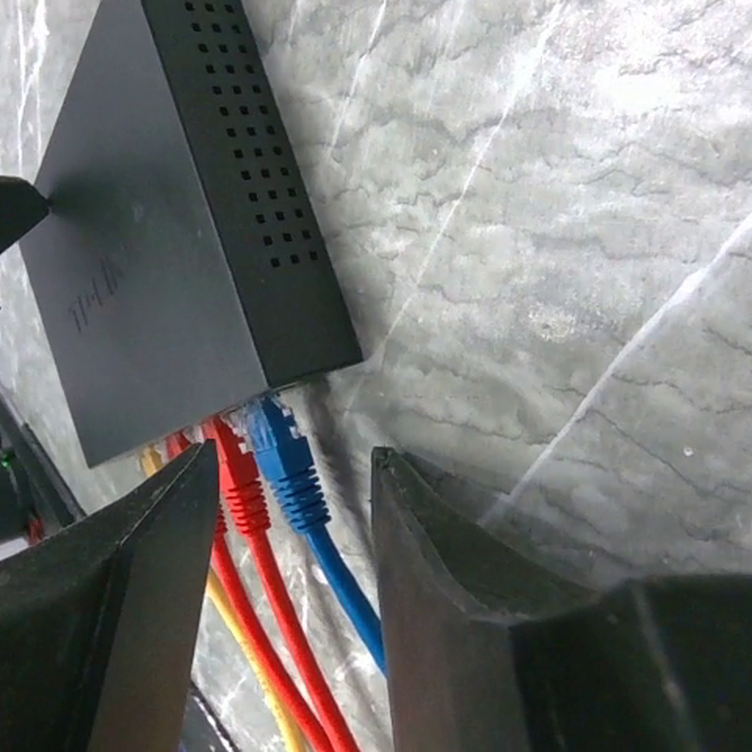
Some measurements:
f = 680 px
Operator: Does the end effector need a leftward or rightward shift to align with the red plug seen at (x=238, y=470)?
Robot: left
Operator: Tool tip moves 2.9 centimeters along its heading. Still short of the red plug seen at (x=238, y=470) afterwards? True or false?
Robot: false
